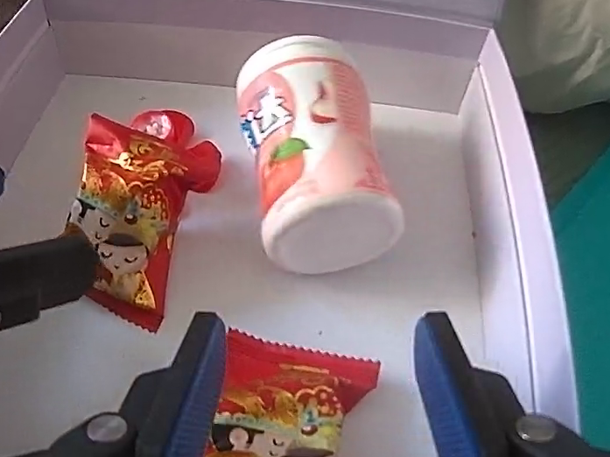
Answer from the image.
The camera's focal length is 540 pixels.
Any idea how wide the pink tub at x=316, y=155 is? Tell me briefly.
That'd be about 1.7 inches.
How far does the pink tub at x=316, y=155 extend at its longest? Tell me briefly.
It's 3.7 inches long.
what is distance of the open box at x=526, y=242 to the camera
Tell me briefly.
I'd say 6.7 inches.
